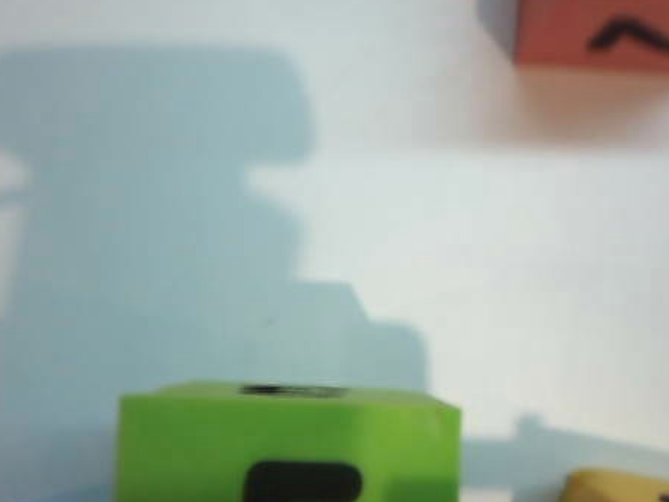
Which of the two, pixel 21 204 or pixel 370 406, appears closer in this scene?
pixel 370 406

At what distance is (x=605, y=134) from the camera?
7.06 inches

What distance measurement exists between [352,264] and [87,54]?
0.090 m

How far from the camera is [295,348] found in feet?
0.587

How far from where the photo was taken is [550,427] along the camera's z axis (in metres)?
0.175

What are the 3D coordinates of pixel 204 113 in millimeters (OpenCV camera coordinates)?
(-35, -36, 184)

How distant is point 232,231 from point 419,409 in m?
0.098

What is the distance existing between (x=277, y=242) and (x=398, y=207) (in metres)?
0.033

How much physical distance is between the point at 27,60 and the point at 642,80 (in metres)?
0.162

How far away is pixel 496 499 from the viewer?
6.86 inches

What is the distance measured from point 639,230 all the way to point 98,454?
6.09 inches

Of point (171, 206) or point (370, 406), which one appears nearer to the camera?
point (370, 406)

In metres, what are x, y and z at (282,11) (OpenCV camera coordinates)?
(-0.014, -0.063, 0.186)

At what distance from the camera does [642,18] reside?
14.1 centimetres

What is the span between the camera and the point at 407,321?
0.178 metres

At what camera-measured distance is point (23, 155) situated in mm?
186

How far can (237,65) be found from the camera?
0.185 meters

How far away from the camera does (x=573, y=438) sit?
0.174 meters

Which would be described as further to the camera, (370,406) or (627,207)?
(627,207)

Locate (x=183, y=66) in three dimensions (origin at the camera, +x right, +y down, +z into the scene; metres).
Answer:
(-0.040, -0.049, 0.186)
